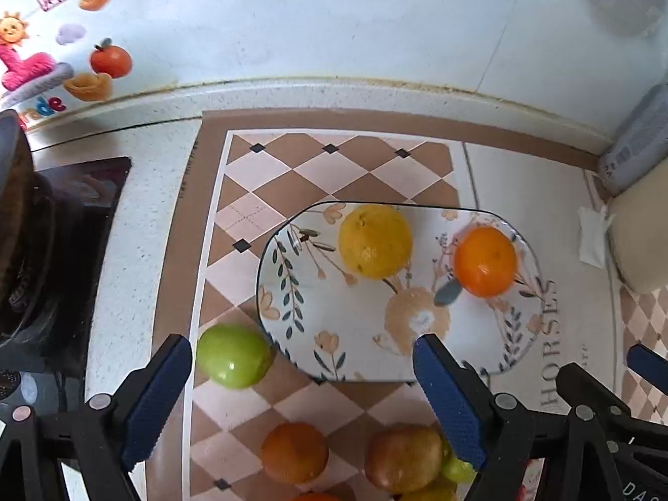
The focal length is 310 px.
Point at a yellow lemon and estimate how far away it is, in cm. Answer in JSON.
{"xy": [375, 241], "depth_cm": 23.1}
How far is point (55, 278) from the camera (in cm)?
29.3
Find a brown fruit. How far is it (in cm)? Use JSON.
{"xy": [404, 456], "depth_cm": 18.2}
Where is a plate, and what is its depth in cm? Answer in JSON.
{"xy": [342, 325], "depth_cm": 26.7}
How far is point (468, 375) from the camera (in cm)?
8.0
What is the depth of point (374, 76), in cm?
31.2
